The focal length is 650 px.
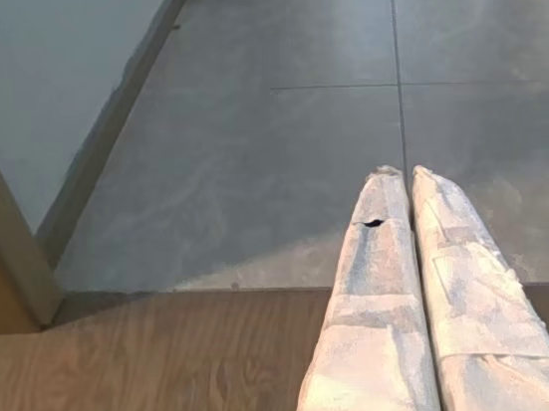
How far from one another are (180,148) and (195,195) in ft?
0.54

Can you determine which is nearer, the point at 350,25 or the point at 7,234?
the point at 7,234

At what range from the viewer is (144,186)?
50.03 inches

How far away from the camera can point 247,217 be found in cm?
117.1

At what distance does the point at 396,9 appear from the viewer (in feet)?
5.78

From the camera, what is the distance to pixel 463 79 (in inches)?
57.23

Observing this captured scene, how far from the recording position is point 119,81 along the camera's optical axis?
4.780 ft

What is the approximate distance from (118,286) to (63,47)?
0.44 meters

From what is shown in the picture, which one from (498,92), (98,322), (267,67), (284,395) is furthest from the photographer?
(267,67)

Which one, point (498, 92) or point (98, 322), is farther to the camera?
point (498, 92)

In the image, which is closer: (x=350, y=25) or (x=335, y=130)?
(x=335, y=130)

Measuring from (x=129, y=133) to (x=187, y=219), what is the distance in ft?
1.08

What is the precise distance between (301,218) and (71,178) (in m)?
0.42

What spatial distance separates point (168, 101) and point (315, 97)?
0.33 m

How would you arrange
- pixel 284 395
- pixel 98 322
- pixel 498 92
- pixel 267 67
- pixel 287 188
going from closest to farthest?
pixel 284 395 → pixel 98 322 → pixel 287 188 → pixel 498 92 → pixel 267 67

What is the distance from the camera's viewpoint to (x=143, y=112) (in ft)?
4.84

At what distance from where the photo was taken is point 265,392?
89.0 centimetres

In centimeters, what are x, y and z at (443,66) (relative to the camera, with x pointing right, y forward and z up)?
(40.2, 151.0, 33.0)

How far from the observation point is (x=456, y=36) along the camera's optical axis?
5.304 ft

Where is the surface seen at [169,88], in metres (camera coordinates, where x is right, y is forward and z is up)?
(-0.237, 1.551, 0.272)

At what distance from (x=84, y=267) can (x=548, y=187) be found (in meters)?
0.82

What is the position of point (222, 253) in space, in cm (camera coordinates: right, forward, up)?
(-8.4, 110.6, -8.1)

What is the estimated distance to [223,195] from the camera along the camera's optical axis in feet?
4.01
